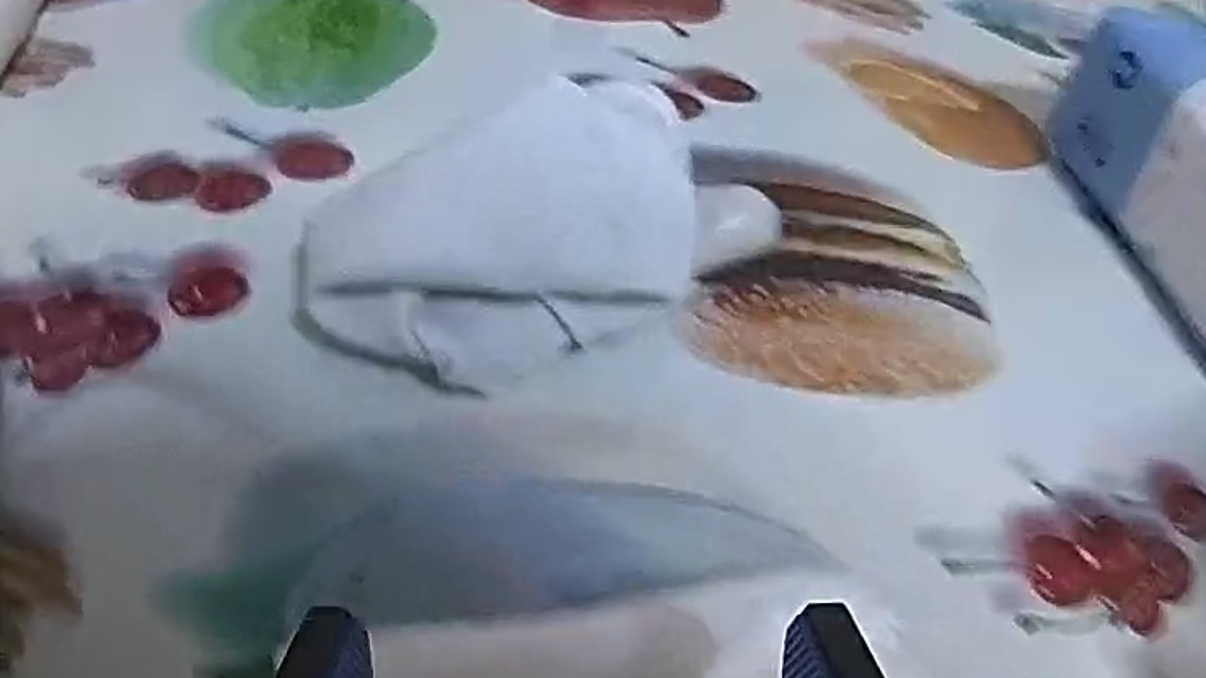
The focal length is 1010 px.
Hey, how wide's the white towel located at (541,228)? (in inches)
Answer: Close to 2.1 inches.
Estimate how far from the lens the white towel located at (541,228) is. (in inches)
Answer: Roughly 7.7 inches from the viewpoint.
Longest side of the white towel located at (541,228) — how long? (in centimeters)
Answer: About 8.4 centimeters, I think.
